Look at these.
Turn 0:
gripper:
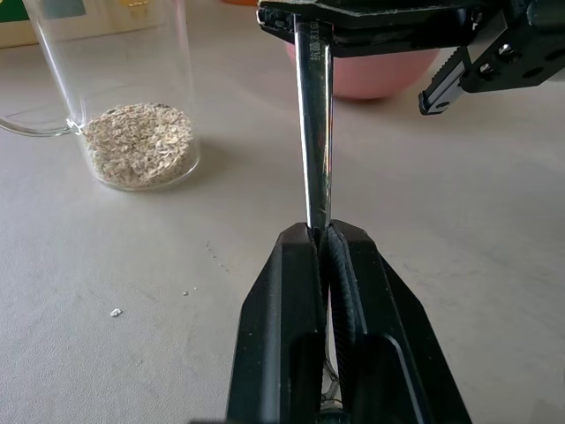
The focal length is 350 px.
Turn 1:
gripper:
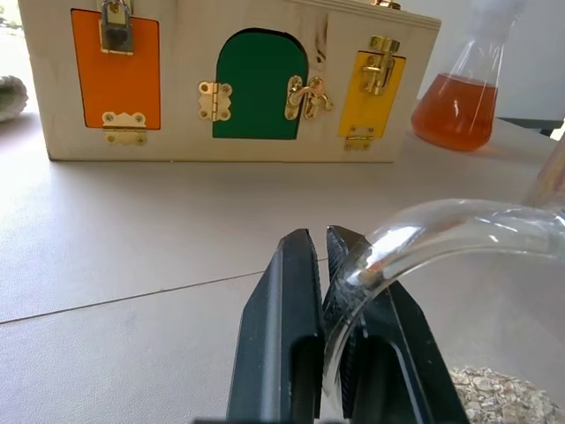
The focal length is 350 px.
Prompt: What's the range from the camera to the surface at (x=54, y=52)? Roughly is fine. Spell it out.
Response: eight inches

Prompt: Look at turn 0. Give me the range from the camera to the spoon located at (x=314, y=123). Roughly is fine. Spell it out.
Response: four inches

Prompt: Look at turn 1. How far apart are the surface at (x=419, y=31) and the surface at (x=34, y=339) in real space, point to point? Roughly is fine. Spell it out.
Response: twelve inches

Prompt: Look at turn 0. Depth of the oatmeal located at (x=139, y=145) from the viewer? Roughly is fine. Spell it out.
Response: eight inches

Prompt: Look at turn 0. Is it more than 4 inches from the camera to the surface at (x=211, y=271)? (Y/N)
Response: Y

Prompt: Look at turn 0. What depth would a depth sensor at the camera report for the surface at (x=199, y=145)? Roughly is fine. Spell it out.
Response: eight inches

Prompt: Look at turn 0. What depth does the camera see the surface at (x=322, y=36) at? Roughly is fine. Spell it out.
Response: four inches

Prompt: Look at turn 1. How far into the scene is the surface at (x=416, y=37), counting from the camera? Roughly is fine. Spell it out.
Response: eleven inches

